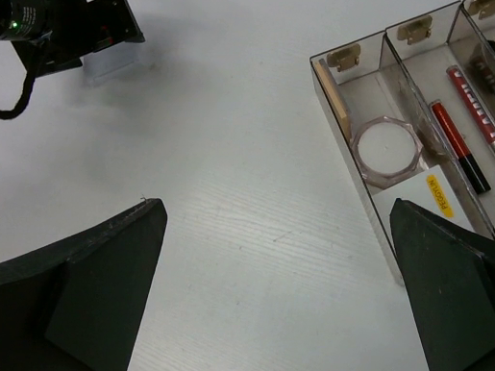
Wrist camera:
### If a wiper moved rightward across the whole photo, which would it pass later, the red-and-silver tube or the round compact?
the red-and-silver tube

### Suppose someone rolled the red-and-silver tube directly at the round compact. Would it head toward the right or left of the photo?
left

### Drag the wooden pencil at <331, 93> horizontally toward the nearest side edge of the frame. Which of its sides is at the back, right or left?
left

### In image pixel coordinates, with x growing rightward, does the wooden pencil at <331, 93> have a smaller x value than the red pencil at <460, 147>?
yes

